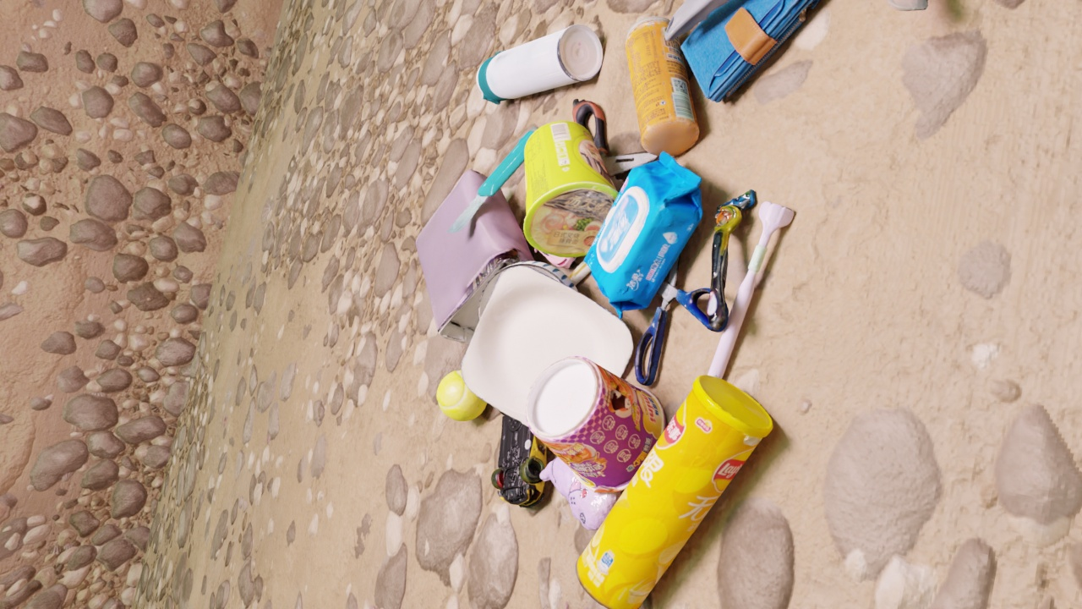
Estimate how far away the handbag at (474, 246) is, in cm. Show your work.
Edges: (515, 215), (433, 319)
Actual size across the line of sight ≈ 17.0 cm
Size in pixels = √((515 − 433)² + (319 − 215)²) = 132 px
Focal length ≈ 780 px
Depth = focal length × actual size ÷ size in pixels = 780 × 17.0 ÷ 132 = 100.5 cm
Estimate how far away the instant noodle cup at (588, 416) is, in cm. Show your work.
Edges: (536, 382), (647, 455)
Actual size across the line of sight ≈ 12.4 cm
Size in pixels = √((647 − 536)² + (455 − 382)²) = 133 px
Depth = focal length × actual size ÷ size in pixels = 780 × 12.4 ÷ 133 = 72.7 cm
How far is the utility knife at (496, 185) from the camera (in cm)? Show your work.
Edges: (534, 131), (449, 231)
Actual size across the line of sight ≈ 16.6 cm
Size in pixels = √((534 − 449)² + (231 − 131)²) = 131 px
Depth = focal length × actual size ÷ size in pixels = 780 × 16.6 ÷ 131 = 98.8 cm
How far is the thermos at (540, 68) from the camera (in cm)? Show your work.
Edges: (479, 89), (601, 44)
Actual size across the line of sight ≈ 17.2 cm
Size in pixels = √((601 − 479)² + (89 − 44)²) = 130 px
Depth = focal length × actual size ÷ size in pixels = 780 × 17.2 ÷ 130 = 103.2 cm
